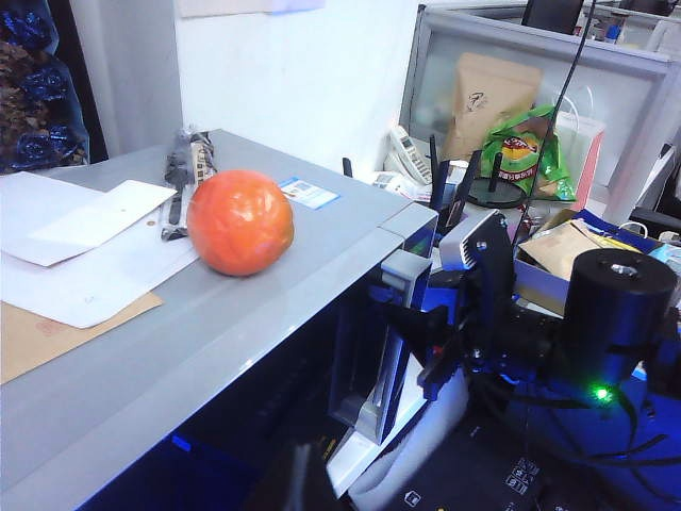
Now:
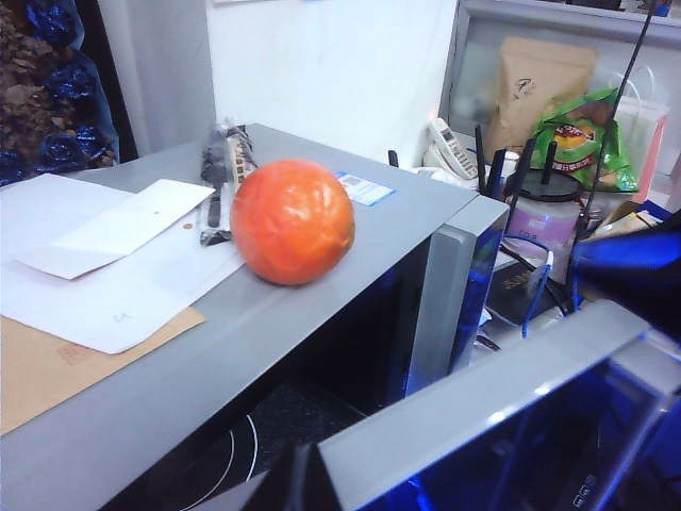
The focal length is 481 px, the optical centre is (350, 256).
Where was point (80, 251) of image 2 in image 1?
[54, 243]
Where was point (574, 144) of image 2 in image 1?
[519, 155]
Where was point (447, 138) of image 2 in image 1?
[406, 146]
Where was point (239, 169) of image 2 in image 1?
[200, 173]
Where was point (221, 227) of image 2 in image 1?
[180, 225]
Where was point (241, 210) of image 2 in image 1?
[195, 211]
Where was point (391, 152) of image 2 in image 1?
[345, 160]
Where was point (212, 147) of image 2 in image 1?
[176, 152]
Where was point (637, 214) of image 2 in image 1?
[572, 221]
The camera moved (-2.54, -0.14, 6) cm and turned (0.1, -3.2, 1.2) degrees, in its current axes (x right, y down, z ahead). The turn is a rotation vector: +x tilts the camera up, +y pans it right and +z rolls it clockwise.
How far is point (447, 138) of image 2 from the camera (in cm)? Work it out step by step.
Same point in image 1: (406, 146)
Lens distortion: small
Corrected for the turn = (406, 146) rotated by (-0.1, 3.2, -1.2) degrees = (431, 145)
Shift in x = 431 - 447 = -16 px
Pixels from centre = 431 - 350 = 81 px
Depth = (focal length * move right - pixels from centre * move ahead) / shift = (481 * (-2.54) - 81 * 6) / (-16) = (-1221.74 - 486) / (-16) = -1707.74 / (-16) = 106.7 cm
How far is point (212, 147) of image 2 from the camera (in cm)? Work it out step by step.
Same point in image 1: (176, 152)
Lens distortion: small
Corrected for the turn = (176, 152) rotated by (-0.1, 3.2, -1.2) degrees = (204, 158)
Shift in y = 158 - 147 = 11 px
Pixels from centre = 158 - 256 = -98 px
Depth = (focal length * move down - pixels from centre * move ahead) / shift = (481 * (-0.14) - (-98) * 6) / 11 = (-67.34 - (-588)) / 11 = 520.66 / 11 = 47.3 cm
